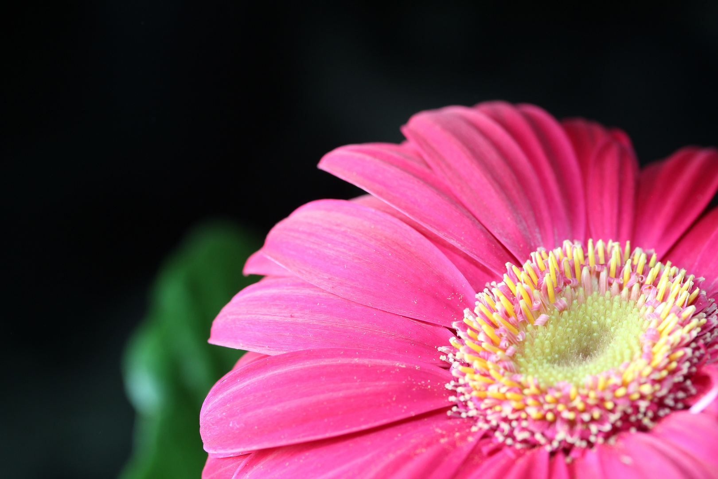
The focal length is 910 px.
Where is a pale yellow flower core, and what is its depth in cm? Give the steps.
Position in the image: (579, 345)
Opposite edges: (448, 386), (715, 304)
Span in pixels = sqrt((715 - 448)^2 + (386 - 304)^2) = 279 px
True span: about 3.2 cm
Distance from the camera = focal length * true span / span in pixels = 910 * 3.2 / 279 = 10.4 cm
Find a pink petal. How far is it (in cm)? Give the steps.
Position in the image: (316, 398)
Opposite edges: (200, 417), (451, 376)
Span in pixels = sqrt((451 - 200)^2 + (417 - 376)^2) = 254 px
True span: about 2.7 cm
Distance from the camera = focal length * true span / span in pixels = 910 * 2.7 / 254 = 9.7 cm
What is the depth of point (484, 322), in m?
0.108
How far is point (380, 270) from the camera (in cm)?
10.7
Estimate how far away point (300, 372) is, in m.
0.096
